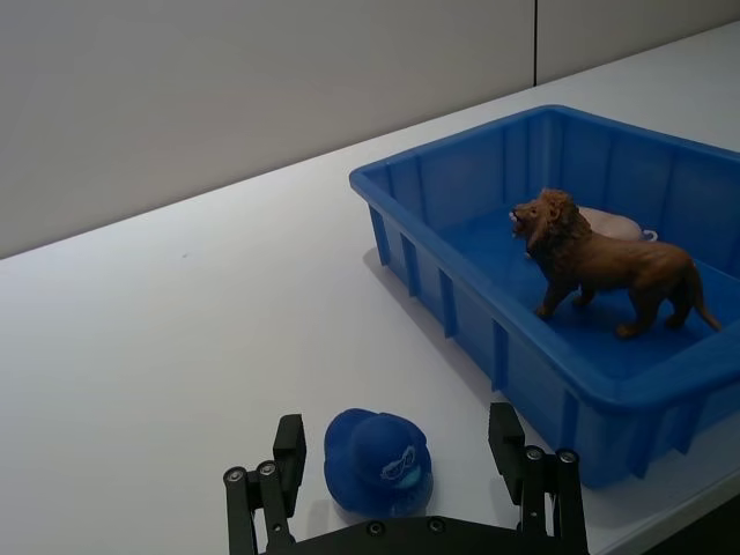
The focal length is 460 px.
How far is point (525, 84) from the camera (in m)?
0.632
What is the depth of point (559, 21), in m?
0.604
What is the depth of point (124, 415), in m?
0.257
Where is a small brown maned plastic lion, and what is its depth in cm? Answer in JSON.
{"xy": [576, 257], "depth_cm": 22.5}
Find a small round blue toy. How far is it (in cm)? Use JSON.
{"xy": [378, 461], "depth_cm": 16.7}
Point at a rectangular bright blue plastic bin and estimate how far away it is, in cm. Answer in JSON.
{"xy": [607, 398], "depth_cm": 14.0}
